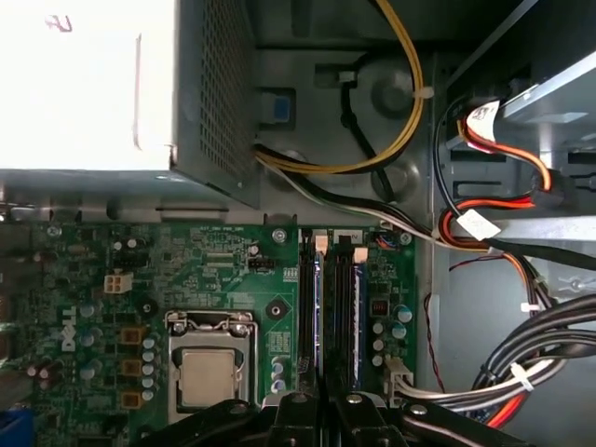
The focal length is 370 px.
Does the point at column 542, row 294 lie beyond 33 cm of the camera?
no
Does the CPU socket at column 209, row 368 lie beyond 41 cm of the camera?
no
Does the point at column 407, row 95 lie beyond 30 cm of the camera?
no
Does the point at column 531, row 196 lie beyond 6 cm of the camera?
yes
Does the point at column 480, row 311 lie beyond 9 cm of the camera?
yes
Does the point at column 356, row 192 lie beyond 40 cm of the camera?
no
